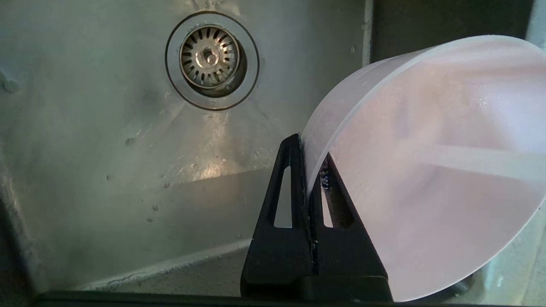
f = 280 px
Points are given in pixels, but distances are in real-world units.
* **dist pixel (119, 98) to pixel (19, 47):** 97 mm
* **range to pixel (102, 259):** 345 mm
* **farther of pixel (490, 13) and pixel (142, 171):** pixel (142, 171)
* **pixel (119, 98) distance from lens:** 323 mm
